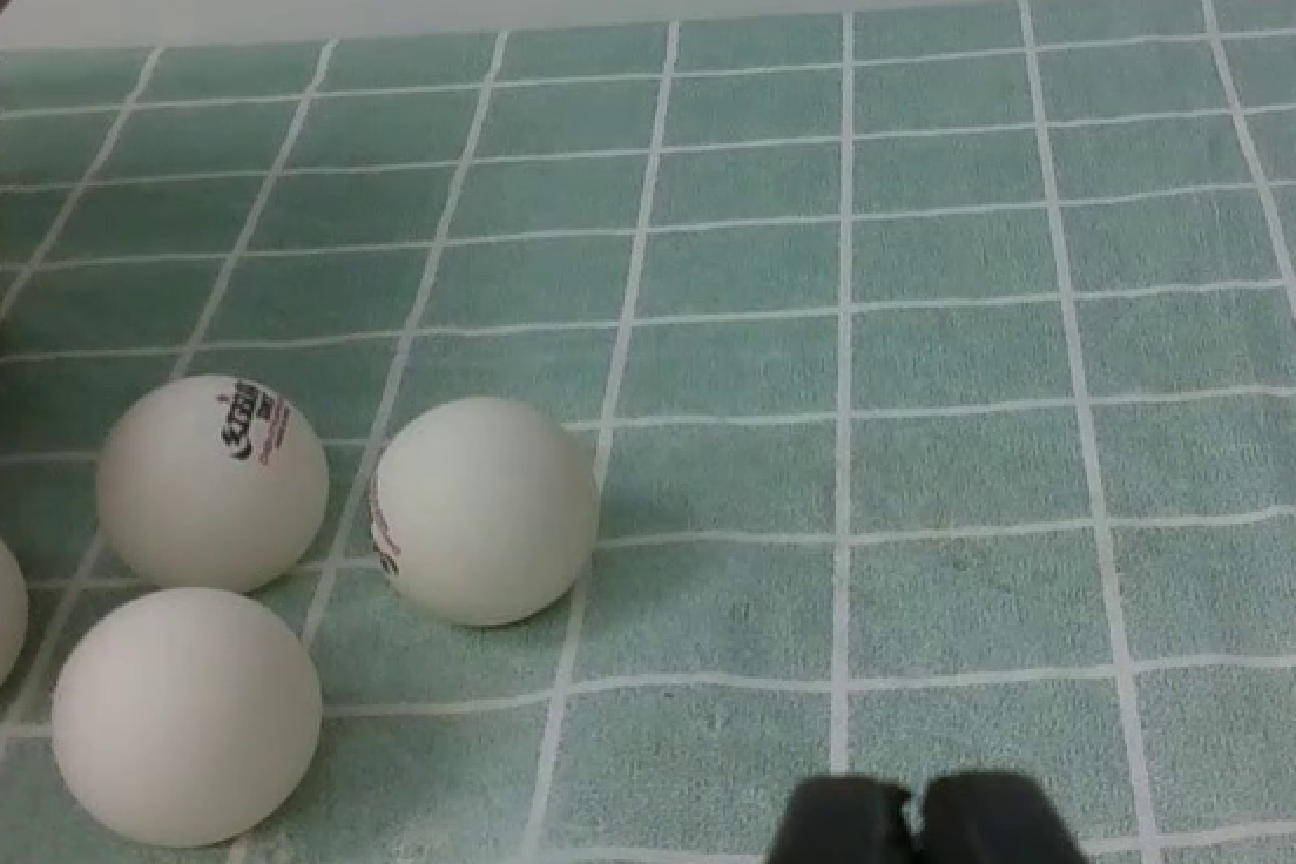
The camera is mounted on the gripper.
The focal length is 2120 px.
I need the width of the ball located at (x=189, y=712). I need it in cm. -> About 4.0 cm.
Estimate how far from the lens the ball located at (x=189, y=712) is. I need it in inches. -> About 12.7 in.
